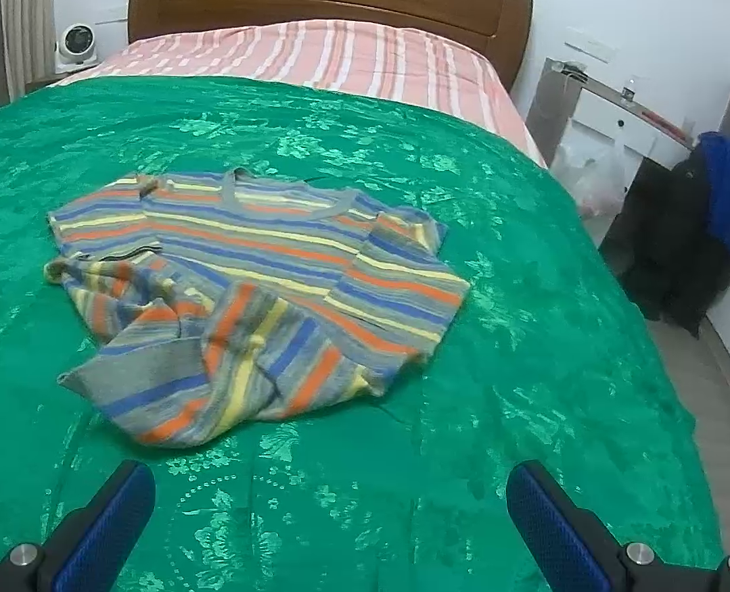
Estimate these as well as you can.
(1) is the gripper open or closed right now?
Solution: it's open, with the two fingers spread wide apart.
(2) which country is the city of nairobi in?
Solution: nairobi is in kenya.
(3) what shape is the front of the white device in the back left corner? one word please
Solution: round
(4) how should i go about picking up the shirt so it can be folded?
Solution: pinch it by the shoulders and lift gently so the bunched-up bottom part can fall straight.
(5) I'd like to know how much farther the small fan at [78, 45] is than the bedspread at [459, 488] from where the camera is.
Solution: 1.184 m.
